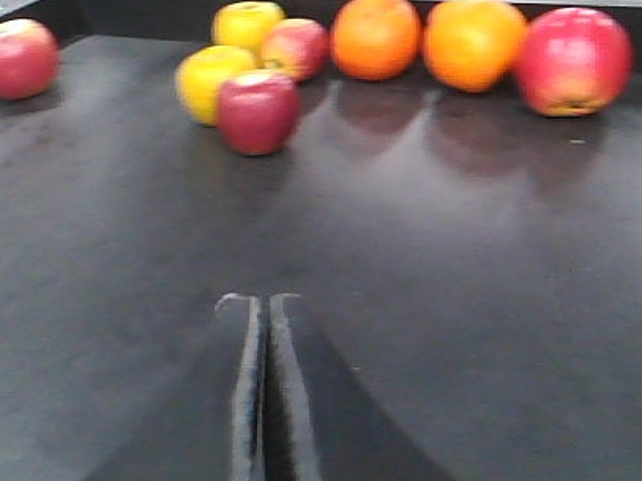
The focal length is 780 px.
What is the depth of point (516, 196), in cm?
62.0
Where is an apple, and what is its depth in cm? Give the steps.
Pixel: (576, 57)
Edge pixels: (572, 8), (572, 115)
Apparent size = 115 - 8 = 107 px
True size ≈ 9.6 cm
Distance from the camera = focal length · true size / apparent size = 780 · 9.6 / 107 = 70.0 cm
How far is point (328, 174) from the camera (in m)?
0.688
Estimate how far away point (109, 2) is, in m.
1.090
